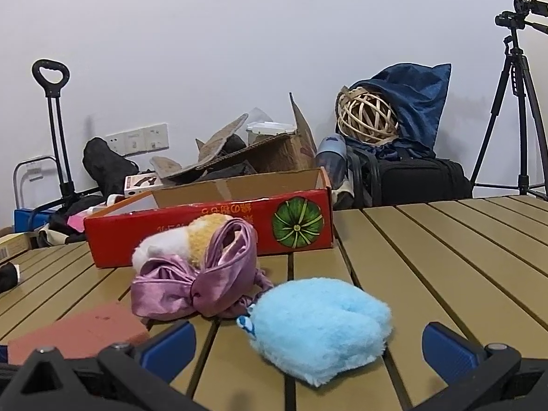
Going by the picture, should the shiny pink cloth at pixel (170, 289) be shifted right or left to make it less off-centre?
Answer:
right
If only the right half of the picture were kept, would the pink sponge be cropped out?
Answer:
yes
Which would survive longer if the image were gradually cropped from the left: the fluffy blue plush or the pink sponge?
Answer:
the fluffy blue plush
